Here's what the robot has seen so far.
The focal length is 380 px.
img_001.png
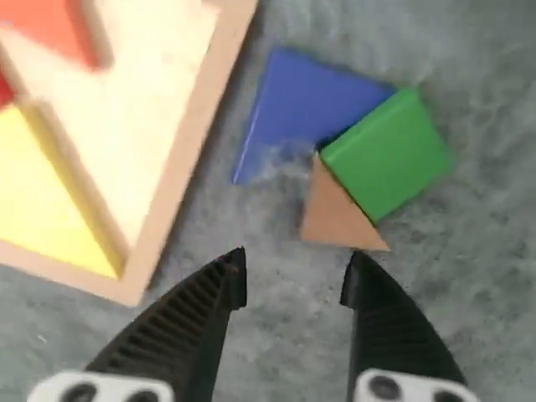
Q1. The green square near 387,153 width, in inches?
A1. 1.4 in

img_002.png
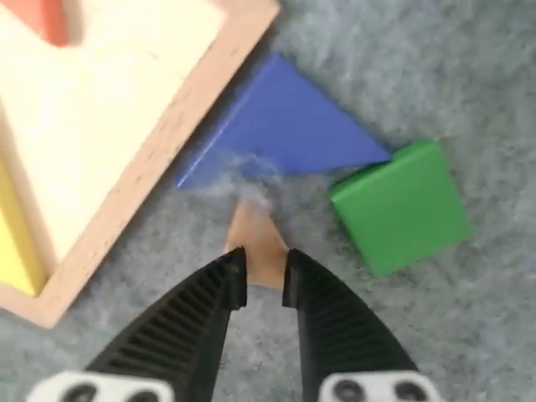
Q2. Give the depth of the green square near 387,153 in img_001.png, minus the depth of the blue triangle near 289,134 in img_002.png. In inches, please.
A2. 0.9 in

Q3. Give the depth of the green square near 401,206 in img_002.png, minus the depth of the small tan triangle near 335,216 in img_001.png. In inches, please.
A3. -1.1 in

